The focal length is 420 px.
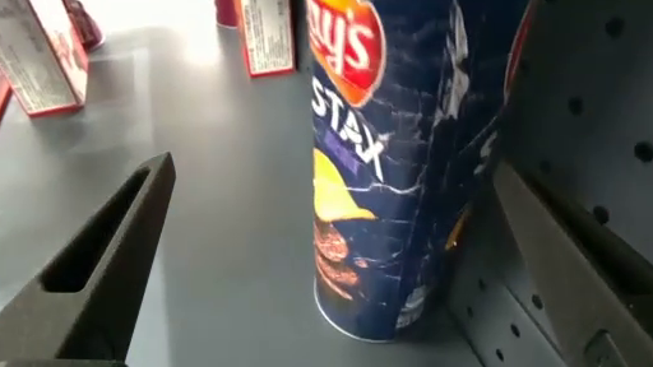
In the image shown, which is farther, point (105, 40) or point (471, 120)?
point (105, 40)

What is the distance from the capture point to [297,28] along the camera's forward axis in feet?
1.321

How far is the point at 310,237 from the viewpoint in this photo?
0.958 ft

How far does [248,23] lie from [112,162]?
0.566 feet

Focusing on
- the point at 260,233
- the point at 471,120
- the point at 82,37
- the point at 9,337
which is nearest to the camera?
the point at 9,337

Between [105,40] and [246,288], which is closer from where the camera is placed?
[246,288]

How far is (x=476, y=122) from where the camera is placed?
0.399ft

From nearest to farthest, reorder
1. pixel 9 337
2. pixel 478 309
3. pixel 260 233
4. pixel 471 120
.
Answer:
1. pixel 9 337
2. pixel 471 120
3. pixel 478 309
4. pixel 260 233

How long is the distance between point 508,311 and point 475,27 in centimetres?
16.3

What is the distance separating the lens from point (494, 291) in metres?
0.221

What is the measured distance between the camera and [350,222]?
0.156m

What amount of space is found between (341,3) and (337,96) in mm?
29

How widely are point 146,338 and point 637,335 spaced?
23.7 centimetres

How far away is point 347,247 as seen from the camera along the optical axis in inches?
6.60

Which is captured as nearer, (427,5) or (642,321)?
(642,321)

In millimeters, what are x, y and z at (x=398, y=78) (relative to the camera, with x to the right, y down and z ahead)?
(18, -27, 109)

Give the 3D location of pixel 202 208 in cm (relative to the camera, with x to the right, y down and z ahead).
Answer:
(-9.3, 1.8, 30.7)

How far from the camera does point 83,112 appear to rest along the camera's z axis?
38.5cm

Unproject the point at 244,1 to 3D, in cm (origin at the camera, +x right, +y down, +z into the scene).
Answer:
(-7.4, -16.2, 36.6)

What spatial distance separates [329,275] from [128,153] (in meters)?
0.240

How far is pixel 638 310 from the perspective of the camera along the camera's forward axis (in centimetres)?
7.5

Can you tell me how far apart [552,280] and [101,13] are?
0.617 metres

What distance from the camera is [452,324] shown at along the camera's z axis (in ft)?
0.822
